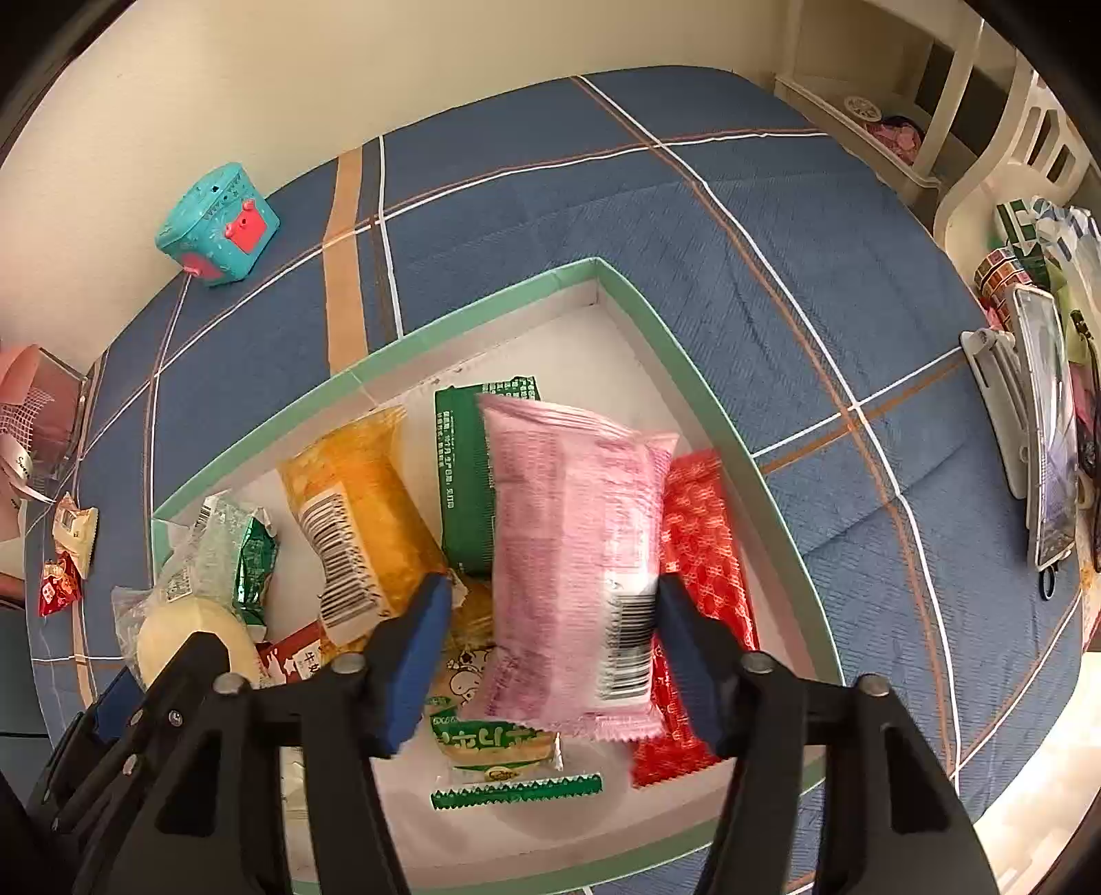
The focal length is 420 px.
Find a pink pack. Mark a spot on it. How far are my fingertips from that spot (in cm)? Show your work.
Where the fingertips would meet: at (552, 589), depth ≈ 12.9 cm
Pink pack: at (573, 551), depth ≈ 10.9 cm
Forward = object depth − fingertip depth = 10.9 − 12.9 = -2.0 cm
Right of the fingertips ≈ 0.5 cm
Down from the fingertips ≈ -1.6 cm
Distance = √(forward² + right² + down²) = √((-2.0)² + 0.5² + (-1.6)²) = 2.6 cm
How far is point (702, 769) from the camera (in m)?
0.120
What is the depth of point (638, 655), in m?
0.106
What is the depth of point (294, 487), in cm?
13.8
